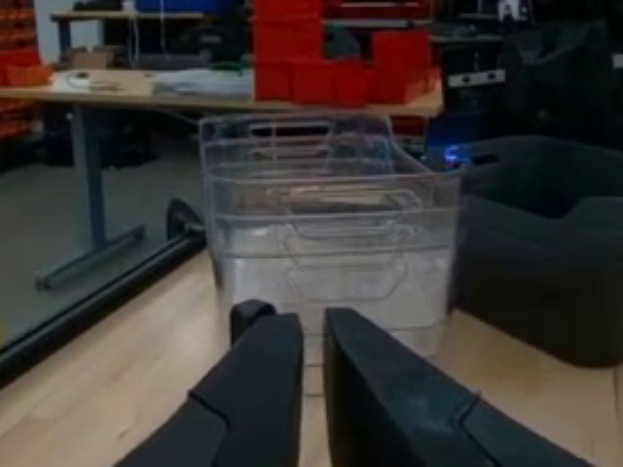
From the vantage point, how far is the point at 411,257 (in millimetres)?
478

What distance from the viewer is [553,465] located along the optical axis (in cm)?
6.4

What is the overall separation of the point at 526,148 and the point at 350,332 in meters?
0.620

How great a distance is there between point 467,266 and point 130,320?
0.912 ft

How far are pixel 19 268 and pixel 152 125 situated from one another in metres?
1.589

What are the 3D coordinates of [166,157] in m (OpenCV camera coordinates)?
(-0.933, -0.484, 4.628)

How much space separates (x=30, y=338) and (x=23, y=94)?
7.904 feet

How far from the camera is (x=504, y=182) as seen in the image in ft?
2.200

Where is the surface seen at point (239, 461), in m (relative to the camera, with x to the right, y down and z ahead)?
(-0.006, 0.019, 0.062)

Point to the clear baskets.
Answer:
[334, 225]

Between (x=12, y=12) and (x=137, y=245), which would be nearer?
(x=137, y=245)

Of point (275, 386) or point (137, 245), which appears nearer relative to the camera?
point (275, 386)

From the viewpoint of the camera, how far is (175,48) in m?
3.904

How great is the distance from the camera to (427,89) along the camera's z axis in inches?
90.98

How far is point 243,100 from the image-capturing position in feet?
7.549

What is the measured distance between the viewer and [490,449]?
0.217 ft

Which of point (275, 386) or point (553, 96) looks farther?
point (553, 96)

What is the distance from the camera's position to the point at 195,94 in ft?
7.945
